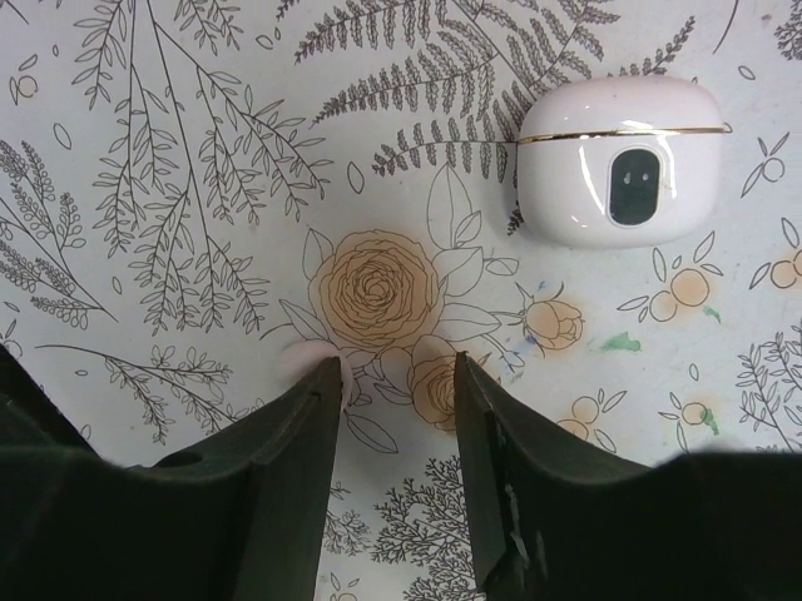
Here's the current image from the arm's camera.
Operator: How wide does the hand have to open to take the charging case?
Robot: Approximately 2.0 inches.
